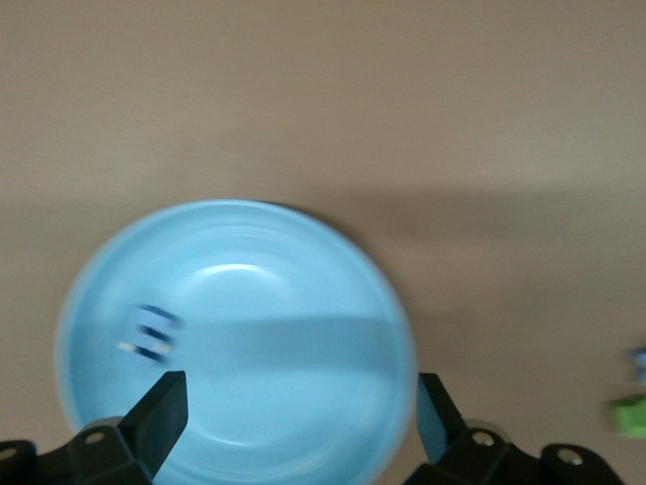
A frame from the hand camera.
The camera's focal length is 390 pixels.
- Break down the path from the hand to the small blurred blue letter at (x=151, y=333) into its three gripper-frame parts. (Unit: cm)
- It's 9.4 centimetres to the left, 0.4 centimetres up and 7.0 centimetres forward.
